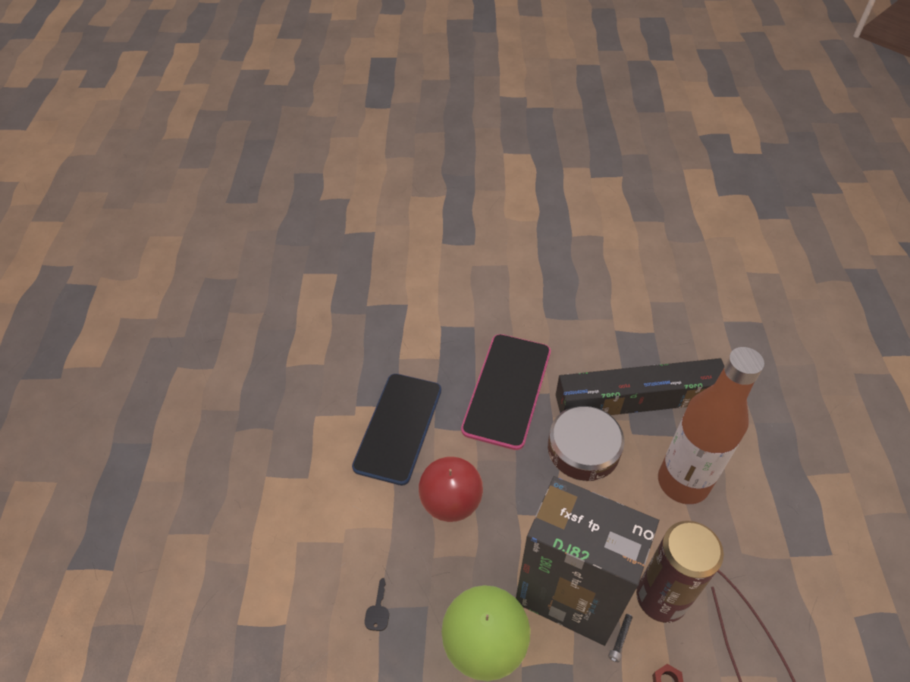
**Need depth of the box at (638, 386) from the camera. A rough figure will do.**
around 86cm

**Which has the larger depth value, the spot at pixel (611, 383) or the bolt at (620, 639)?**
the spot at pixel (611, 383)

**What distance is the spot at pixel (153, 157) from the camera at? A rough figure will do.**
around 120cm

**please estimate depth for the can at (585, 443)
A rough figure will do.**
around 82cm

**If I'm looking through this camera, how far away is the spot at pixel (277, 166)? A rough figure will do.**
around 119cm

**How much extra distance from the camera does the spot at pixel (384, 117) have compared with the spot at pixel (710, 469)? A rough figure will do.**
around 52cm

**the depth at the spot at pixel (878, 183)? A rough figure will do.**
around 115cm

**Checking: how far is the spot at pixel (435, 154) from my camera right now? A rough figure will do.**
around 120cm

